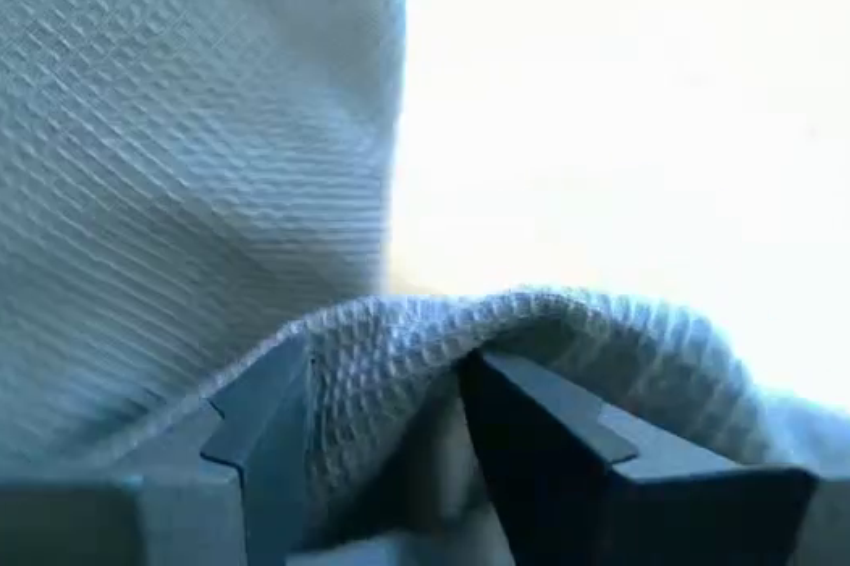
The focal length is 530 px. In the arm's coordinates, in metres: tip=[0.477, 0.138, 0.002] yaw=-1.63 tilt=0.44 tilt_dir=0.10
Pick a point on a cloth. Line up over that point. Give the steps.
Cloth: pixel (115, 147)
Going straight down, the gripper lands at: (402, 365)
Gap right in the picture ≈ -0.063 m
Gap up in the picture ≈ 0.046 m
Picture right, in the arm's axes = (cos(yaw), sin(yaw)) = (cos(-1.63), sin(-1.63)) = (-0.059, -0.998)
Picture up, in the arm's axes = (-sin(yaw), cos(yaw)) = (0.998, -0.059)
Move = gap right × picture right + gap up × picture up = -0.063 × (-0.059, -0.998) + 0.046 × (0.998, -0.059) = (0.050, 0.060) m
New position = tip + move = (0.477, 0.138) + (0.050, 0.060) = (0.527, 0.198) m
Length of the move = √(0.050² + 0.060²) = 0.078 m
Lined up before moving (within 0.02 m)? 0.078 ≥ 0.02, so no
